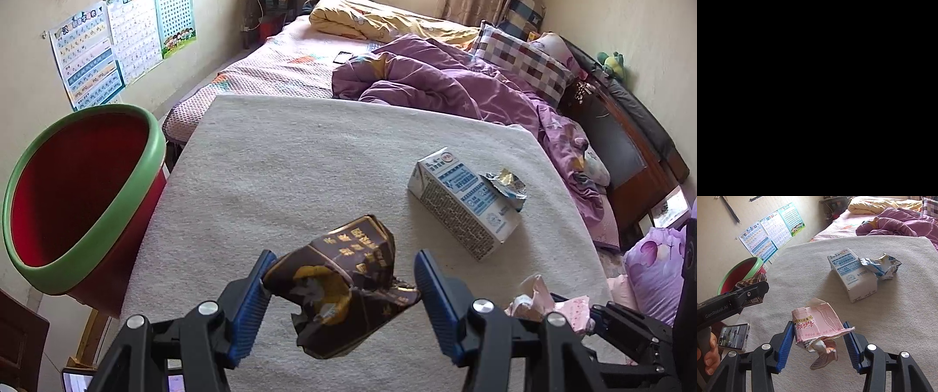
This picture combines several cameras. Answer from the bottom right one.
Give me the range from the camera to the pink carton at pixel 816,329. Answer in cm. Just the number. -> 9.8
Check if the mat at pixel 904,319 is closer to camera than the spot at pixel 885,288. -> yes
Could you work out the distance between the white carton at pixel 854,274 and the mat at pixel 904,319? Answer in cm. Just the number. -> 10.9
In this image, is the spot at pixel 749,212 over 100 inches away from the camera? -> no
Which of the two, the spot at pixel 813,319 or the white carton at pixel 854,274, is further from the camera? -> white carton at pixel 854,274
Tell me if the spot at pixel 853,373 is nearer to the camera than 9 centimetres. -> no
